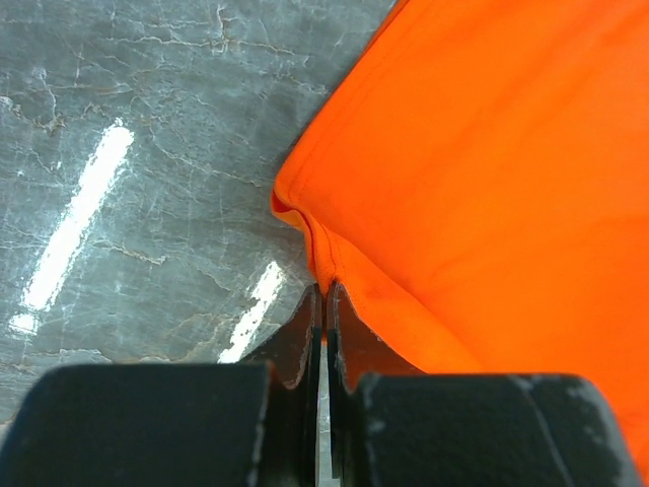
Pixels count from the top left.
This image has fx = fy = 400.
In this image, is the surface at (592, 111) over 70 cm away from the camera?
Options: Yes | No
No
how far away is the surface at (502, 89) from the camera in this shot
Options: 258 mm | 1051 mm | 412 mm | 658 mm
258 mm
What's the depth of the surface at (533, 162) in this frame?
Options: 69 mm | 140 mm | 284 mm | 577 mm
284 mm
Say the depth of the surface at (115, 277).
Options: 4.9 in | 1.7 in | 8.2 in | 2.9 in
8.2 in
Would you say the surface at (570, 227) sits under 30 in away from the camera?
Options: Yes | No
Yes
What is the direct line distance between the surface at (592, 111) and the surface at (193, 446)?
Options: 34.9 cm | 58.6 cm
34.9 cm
